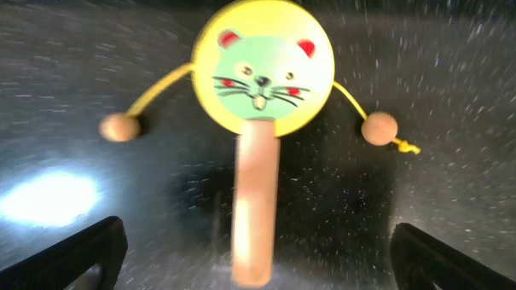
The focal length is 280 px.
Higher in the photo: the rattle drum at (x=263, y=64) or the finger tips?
The rattle drum at (x=263, y=64).
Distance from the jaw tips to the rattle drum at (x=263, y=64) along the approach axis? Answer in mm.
18 mm.
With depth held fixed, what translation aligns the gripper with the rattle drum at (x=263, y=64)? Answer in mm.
Right by 1 mm / up by 52 mm.
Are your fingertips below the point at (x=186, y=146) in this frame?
Yes.
